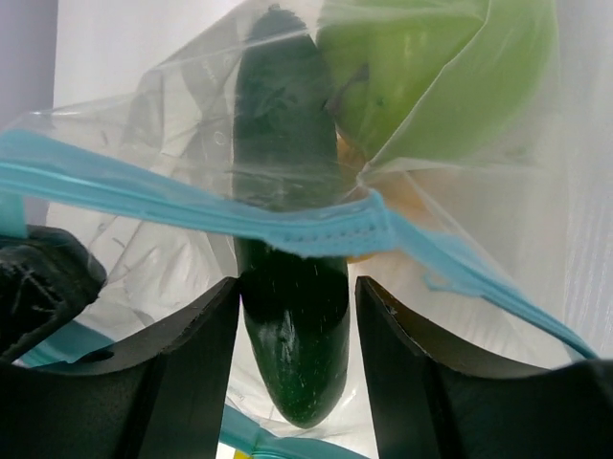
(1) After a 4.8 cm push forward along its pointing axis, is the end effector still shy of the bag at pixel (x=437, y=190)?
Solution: yes
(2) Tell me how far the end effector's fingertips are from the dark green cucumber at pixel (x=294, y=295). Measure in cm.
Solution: 2.2 cm
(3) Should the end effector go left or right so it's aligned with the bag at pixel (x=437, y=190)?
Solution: right
